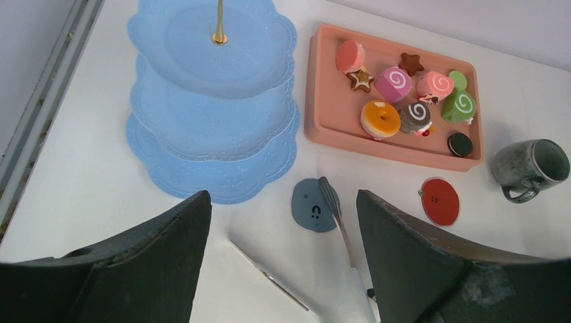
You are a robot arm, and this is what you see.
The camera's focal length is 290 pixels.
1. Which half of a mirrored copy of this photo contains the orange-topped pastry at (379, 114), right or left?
Left
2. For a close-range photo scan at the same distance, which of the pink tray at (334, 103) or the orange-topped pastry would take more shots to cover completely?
The pink tray
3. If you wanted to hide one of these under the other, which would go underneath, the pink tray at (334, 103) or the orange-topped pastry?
The orange-topped pastry
